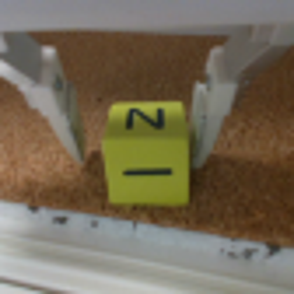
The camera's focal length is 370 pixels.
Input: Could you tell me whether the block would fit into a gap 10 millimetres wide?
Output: no
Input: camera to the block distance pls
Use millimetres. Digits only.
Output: 148
